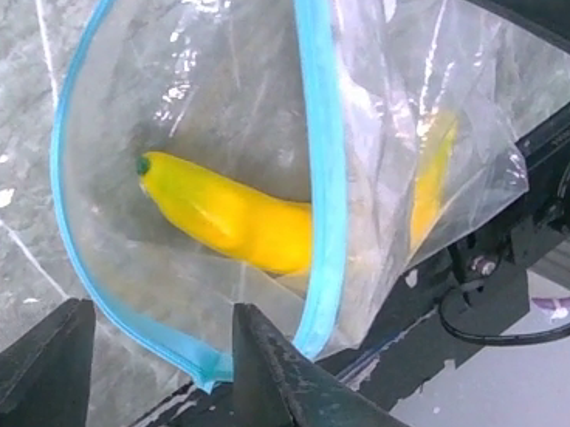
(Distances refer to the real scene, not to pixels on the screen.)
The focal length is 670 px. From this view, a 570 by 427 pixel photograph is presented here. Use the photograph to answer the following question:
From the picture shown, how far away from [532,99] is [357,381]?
183 mm

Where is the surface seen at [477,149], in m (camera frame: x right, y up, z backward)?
(0.097, 0.033, -0.361)

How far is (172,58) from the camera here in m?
0.26

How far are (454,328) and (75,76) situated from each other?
0.919ft

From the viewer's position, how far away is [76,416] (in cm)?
12.0

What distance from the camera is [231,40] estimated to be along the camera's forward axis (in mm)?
274

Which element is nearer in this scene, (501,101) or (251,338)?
(251,338)

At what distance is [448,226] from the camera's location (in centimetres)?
37.2

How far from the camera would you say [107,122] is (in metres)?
0.26

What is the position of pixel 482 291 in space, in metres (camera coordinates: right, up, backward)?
(0.116, -0.047, -0.418)

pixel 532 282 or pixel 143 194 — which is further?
pixel 532 282

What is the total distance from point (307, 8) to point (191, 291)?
0.17m

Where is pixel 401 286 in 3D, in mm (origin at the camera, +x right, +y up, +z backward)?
(63, -41, -385)

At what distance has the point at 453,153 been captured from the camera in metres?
0.35

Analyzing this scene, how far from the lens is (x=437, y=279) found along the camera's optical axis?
401 millimetres

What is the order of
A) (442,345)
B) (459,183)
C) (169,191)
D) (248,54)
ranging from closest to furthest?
(169,191) → (248,54) → (459,183) → (442,345)

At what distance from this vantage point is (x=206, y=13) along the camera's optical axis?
0.864 feet

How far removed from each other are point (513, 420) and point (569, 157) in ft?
0.68

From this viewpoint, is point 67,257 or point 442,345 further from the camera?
point 442,345

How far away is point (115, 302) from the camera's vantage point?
28.3cm

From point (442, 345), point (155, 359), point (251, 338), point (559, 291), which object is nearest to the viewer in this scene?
point (251, 338)

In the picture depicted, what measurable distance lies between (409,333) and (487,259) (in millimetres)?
62

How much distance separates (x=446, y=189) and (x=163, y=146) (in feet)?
0.50
